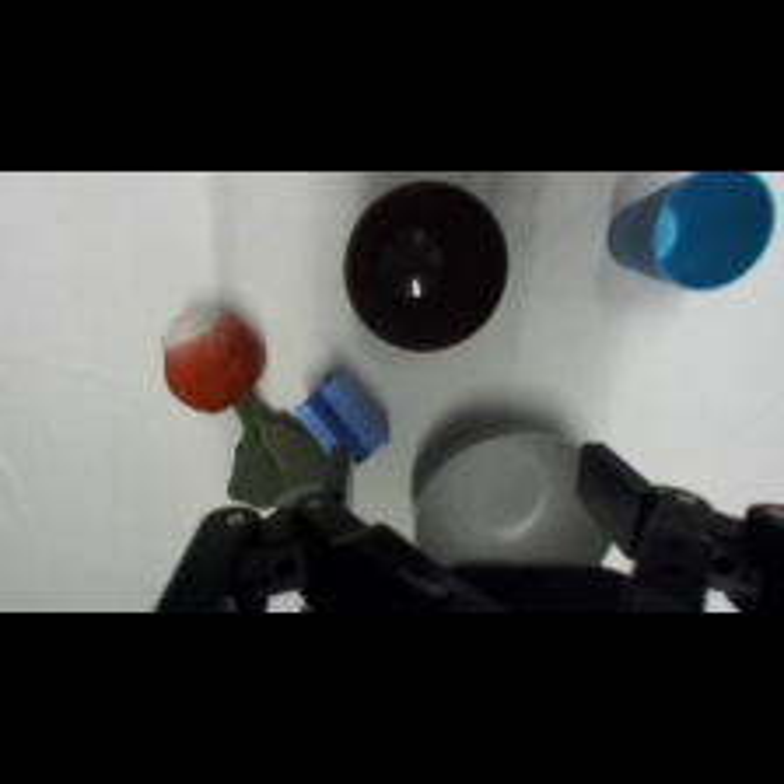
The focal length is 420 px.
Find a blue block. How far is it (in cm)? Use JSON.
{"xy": [341, 418], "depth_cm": 34.9}
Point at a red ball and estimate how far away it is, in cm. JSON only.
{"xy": [215, 358], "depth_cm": 31.8}
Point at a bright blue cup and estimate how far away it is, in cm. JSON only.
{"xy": [691, 229], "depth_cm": 33.9}
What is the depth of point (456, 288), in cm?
31.6
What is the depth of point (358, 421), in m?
0.34
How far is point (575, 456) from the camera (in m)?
0.37
